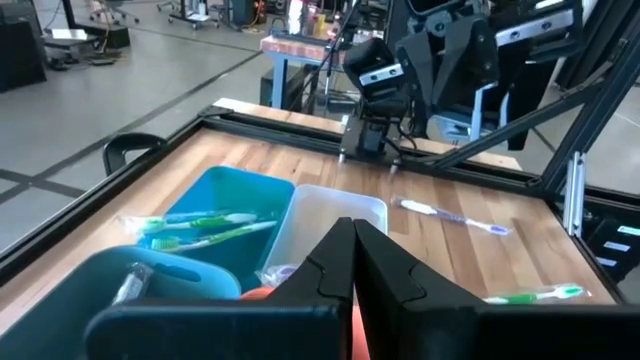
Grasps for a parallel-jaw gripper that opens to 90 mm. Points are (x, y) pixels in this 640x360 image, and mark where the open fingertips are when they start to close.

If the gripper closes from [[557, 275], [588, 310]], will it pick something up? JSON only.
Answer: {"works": true}

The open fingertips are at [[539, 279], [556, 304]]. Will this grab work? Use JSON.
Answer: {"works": false, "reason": "slips"}

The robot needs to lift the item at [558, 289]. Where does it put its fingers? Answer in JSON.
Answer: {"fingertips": [[557, 279], [578, 305]]}

